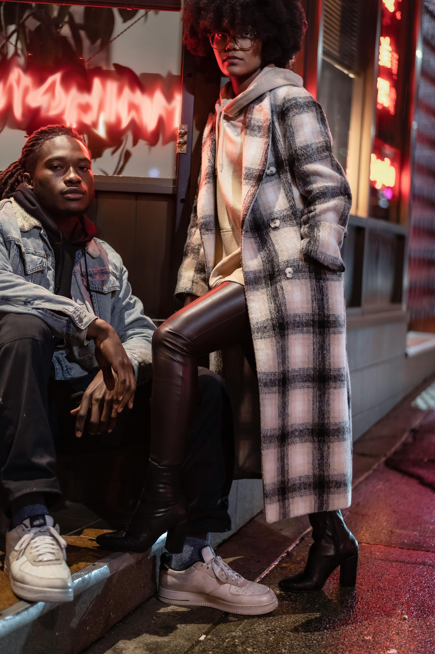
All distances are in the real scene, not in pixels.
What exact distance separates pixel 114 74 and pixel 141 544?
2.41 meters

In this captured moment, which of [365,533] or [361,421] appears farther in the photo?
[361,421]

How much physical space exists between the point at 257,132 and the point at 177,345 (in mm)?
951

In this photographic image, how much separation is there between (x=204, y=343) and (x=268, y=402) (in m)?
0.36

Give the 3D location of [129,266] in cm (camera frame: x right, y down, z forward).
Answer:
(-46, -32, 371)

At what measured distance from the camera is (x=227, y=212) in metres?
3.03

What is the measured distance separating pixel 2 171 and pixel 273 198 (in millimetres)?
1367

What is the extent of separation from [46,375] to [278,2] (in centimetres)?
185

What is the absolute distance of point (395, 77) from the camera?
6.39m

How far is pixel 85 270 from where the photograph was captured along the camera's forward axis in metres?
3.05

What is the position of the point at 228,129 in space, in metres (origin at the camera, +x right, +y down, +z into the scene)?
(0.05, -0.85, 3.04)

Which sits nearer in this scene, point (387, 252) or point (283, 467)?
point (283, 467)

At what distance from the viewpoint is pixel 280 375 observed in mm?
2840

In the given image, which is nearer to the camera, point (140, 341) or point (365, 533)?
point (140, 341)

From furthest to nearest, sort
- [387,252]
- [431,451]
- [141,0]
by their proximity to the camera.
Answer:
[387,252], [431,451], [141,0]

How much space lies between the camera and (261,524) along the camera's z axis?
3.83 meters

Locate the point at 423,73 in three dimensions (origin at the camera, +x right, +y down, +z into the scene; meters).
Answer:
(2.38, -2.93, 8.23)

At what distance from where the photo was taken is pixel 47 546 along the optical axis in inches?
84.5

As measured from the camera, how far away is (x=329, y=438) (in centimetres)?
286

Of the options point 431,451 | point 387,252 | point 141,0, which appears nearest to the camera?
point 141,0

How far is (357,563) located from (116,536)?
1.13 meters

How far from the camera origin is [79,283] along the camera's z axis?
3.02m

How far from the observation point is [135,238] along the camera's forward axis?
3.71 meters
